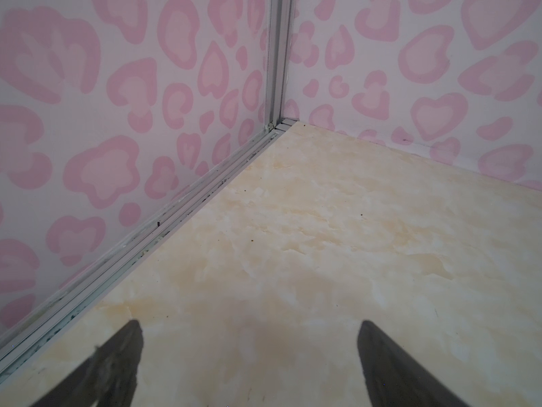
What distance is the surface at 6,373 from the camera at? In cm, please. Number only. 18.2
From this vantage point, how far off is the surface at 447,379? In cm, please. Number only. 19.4
Estimate the distance between the camera and the surface at 272,295. In cm, please. Number only. 22.7
The surface at 196,342 — depth? In cm, please. Number only. 19.2
If you measured from the camera, how much farther would the surface at 429,32 be than the surface at 253,279? In cm, please. Number only. 12.7
What is the distance between the camera and the surface at 486,370? In cm, please. Number only. 20.2
